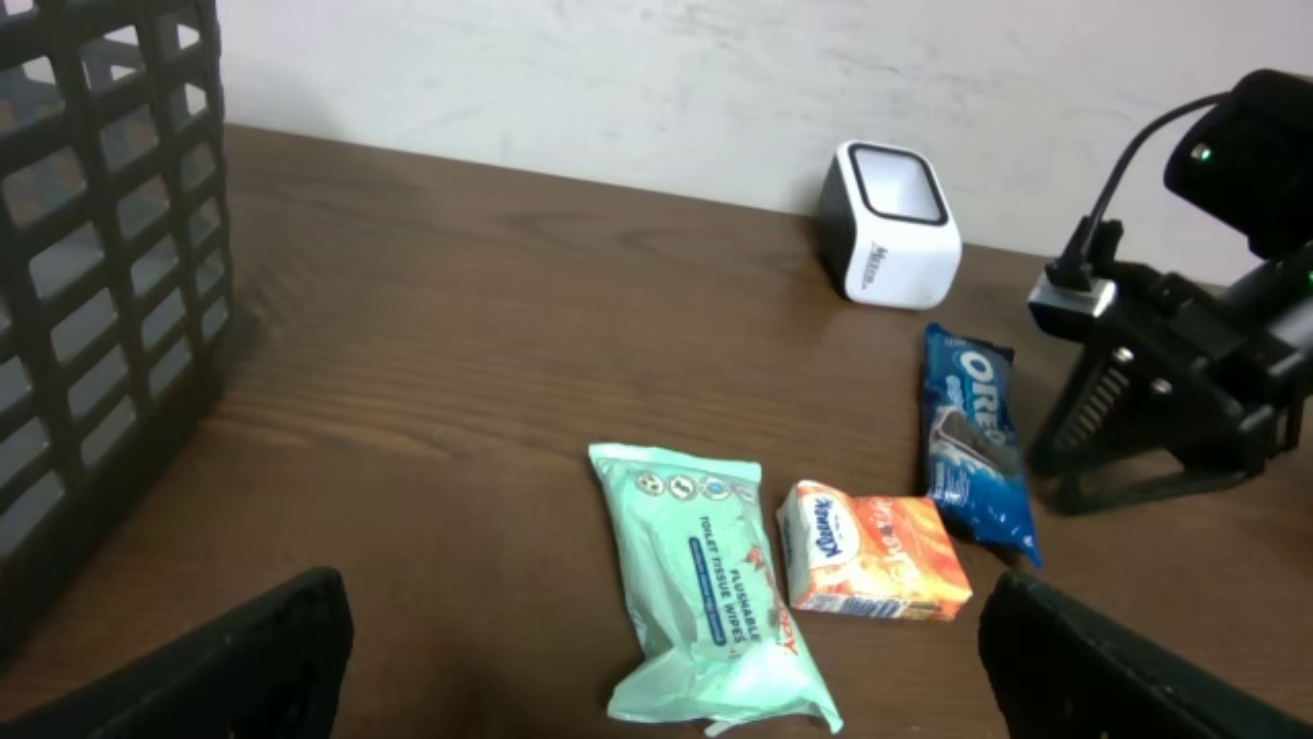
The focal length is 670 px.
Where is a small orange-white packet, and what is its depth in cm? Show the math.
Pixel: (872, 567)
Opposite edges: (785, 542), (958, 563)
Span in pixels = √((958 - 785)² + (563 - 542)²) = 174 px
Real span ≈ 7.4 cm
Distance from the camera = focal length · real span / span in pixels = 670 · 7.4 / 174 = 28.5 cm
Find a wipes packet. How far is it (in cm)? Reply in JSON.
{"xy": [727, 670], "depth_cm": 23.0}
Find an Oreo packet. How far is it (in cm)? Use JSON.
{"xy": [973, 454], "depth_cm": 35.3}
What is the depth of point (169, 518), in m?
0.262
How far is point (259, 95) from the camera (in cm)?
53.9
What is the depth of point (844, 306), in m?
0.501
